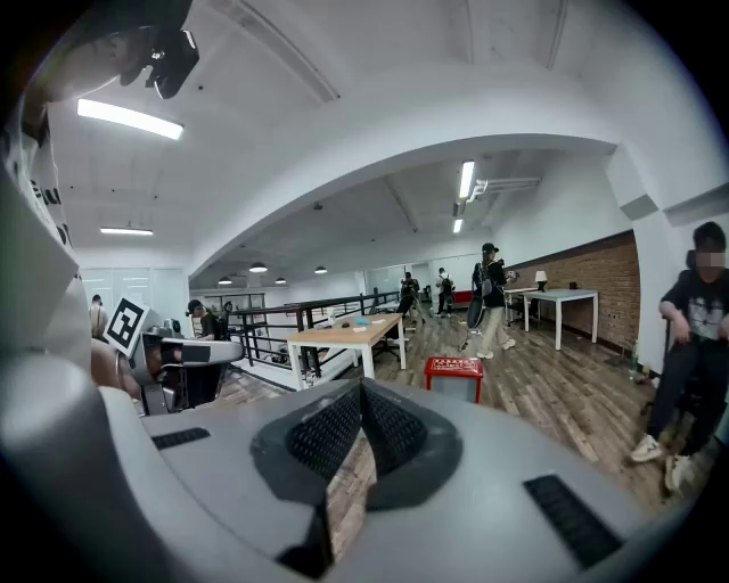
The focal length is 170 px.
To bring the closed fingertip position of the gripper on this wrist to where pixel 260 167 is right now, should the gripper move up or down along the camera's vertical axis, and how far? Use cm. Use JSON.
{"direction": "up", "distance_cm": 185.7}

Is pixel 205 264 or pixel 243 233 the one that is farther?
pixel 205 264

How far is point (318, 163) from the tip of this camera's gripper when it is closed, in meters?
2.07

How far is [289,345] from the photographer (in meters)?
1.40

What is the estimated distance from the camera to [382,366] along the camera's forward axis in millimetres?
2334

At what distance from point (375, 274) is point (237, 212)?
4.33 m

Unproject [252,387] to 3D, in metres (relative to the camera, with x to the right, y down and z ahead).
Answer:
(-1.435, 1.207, 1.853)

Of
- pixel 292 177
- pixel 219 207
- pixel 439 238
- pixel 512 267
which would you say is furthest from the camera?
pixel 439 238

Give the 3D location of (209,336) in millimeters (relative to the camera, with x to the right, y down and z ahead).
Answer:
(-2141, 581, 1893)

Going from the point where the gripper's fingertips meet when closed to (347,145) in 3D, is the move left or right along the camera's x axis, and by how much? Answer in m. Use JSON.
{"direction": "left", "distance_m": 0.140}

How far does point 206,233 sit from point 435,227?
666.0 cm

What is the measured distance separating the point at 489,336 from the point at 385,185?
11.510 feet

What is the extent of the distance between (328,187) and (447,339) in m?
3.17

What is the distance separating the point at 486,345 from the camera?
2.04m

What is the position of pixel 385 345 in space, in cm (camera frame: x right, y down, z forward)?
(36.8, 83.2, 273.8)

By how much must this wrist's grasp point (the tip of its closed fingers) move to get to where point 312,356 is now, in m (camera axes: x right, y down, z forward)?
(-0.592, 0.688, 1.837)

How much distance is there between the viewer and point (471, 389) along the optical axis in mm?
1020

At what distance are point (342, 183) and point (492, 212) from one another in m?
5.06

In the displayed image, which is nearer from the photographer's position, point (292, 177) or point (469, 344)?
point (292, 177)

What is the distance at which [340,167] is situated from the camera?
142.0 centimetres

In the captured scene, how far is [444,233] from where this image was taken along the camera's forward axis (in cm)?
554.9

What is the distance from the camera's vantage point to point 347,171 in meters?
1.38

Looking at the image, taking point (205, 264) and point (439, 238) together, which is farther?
point (439, 238)

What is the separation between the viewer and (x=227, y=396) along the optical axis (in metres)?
1.58

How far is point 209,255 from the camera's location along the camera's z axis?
2.84 metres

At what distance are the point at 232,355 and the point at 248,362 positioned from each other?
3.12 m

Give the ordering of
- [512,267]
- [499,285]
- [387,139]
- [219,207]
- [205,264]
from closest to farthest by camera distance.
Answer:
[387,139] < [499,285] < [219,207] < [205,264] < [512,267]
